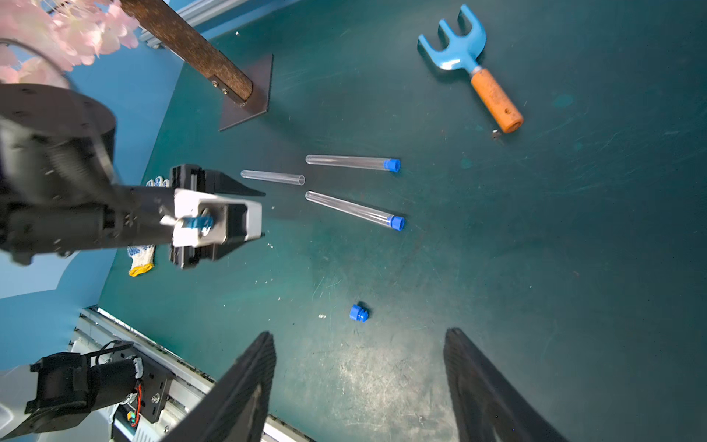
**Question:** how far in front of the tool tip is the small blue stopper near x=359, y=315, along the approach
[1] 9.3 inches [2] 22.2 inches [3] 14.4 inches [4] 6.1 inches
**Answer:** 4

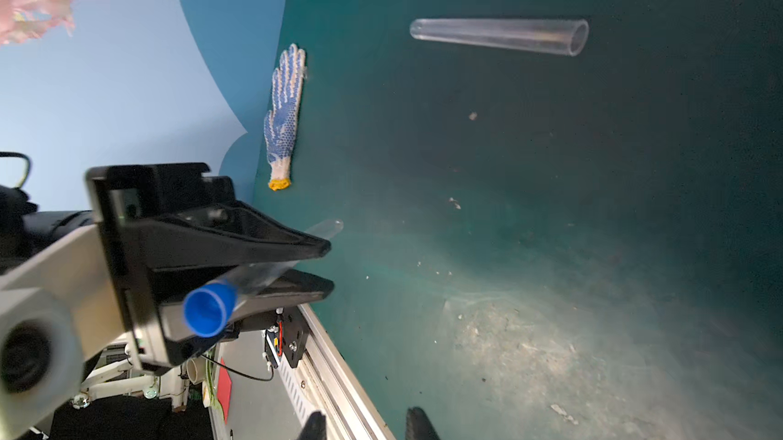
**Question:** how far in front of the tool tip is the test tube near x=558, y=37, along the approach
[1] 9.1 inches [2] 6.2 inches [3] 4.3 inches
**Answer:** 2

